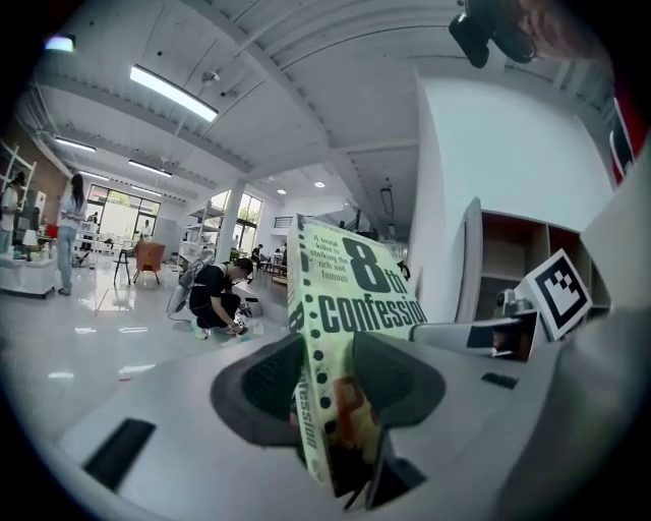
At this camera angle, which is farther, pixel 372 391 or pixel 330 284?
pixel 330 284

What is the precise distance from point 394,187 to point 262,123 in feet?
8.752

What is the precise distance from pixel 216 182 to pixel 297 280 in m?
5.066

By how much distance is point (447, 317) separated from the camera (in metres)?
0.469

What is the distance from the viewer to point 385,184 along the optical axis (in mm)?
2879

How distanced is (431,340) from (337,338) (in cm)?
9.2

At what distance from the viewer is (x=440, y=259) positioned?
0.555 metres

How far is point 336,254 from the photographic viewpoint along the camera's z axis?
5.36 inches

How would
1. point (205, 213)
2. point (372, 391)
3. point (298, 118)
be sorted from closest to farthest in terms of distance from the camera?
point (372, 391) < point (298, 118) < point (205, 213)

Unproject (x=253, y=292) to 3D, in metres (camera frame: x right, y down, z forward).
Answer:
(-1.284, 0.564, 2.540)

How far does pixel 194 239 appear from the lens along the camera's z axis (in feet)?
9.479

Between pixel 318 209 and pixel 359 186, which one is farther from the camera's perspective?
pixel 318 209

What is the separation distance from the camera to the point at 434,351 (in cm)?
5.9

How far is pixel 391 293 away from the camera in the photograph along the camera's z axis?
14.1 cm

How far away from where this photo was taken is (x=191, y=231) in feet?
9.706

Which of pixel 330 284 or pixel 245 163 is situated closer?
pixel 330 284

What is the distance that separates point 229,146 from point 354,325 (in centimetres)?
347.6

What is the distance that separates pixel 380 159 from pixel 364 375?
112.04 inches

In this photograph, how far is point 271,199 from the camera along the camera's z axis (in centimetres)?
519.1

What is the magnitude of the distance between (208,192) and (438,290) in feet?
19.392

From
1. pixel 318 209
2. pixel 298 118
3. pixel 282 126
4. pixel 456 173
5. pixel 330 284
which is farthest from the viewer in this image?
pixel 318 209

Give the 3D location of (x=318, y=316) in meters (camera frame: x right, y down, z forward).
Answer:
(-0.005, 0.039, 0.103)

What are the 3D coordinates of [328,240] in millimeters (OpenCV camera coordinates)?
(1, -18, 140)
